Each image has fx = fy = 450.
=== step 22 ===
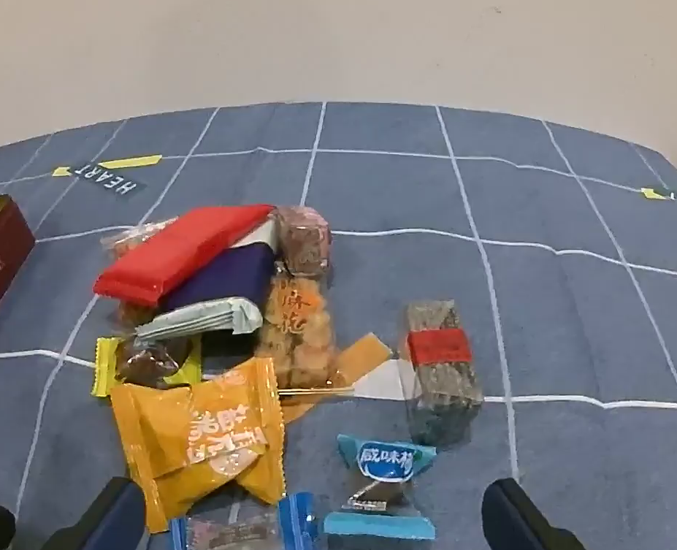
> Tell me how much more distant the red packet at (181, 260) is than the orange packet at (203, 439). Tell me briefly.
Just about 6.6 cm.
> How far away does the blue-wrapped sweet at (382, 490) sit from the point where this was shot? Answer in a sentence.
It's about 15.6 cm away.
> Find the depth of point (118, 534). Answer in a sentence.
That's 7.8 cm.
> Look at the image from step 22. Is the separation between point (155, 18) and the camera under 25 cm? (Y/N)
N
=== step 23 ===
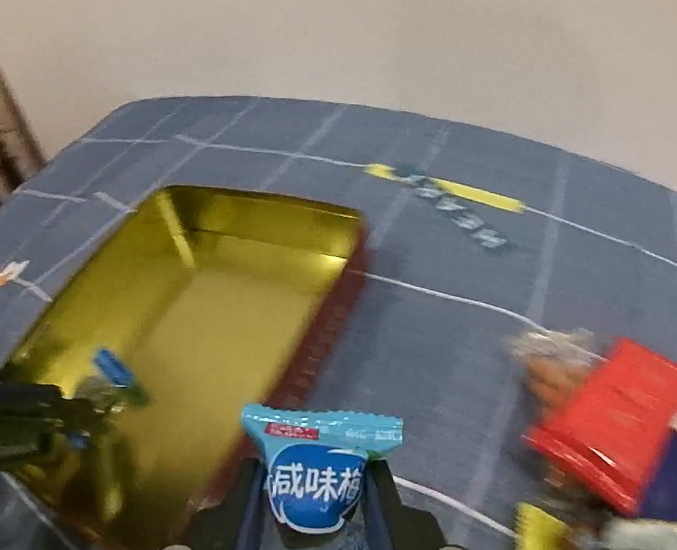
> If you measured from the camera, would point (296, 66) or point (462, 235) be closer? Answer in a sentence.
Point (462, 235) is closer to the camera.
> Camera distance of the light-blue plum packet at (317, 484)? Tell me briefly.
Maybe 9.8 cm.
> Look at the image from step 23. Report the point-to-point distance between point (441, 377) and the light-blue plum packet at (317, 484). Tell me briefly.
About 16.7 cm.
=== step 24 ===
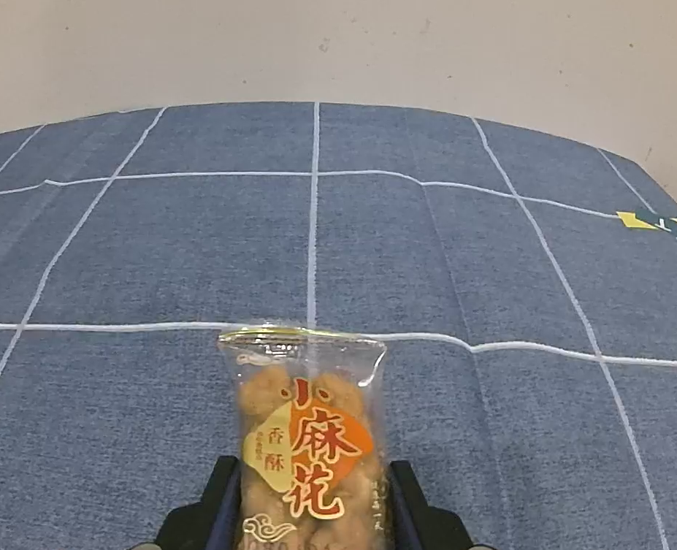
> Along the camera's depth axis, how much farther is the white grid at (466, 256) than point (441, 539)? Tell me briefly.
Around 13.2 cm, I think.
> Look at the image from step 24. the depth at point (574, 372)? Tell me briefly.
Looks like 15.8 cm.
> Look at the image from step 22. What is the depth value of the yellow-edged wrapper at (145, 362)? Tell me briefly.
Maybe 20.9 cm.
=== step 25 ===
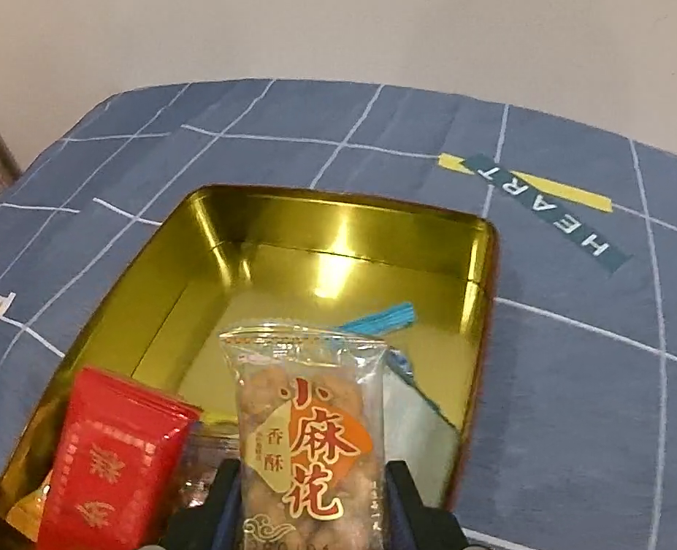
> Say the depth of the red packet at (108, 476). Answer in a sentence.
The depth is 13.4 cm.
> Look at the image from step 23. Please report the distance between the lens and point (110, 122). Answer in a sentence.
It's roughly 60.8 cm from the lens.
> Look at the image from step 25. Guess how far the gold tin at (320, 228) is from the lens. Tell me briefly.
Depth: 25.6 cm.
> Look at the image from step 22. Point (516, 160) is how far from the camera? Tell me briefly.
Maybe 39.8 cm.
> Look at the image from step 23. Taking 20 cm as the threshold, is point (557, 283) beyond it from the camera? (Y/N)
Y
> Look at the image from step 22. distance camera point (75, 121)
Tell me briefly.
Roughly 51.3 cm from the viewpoint.
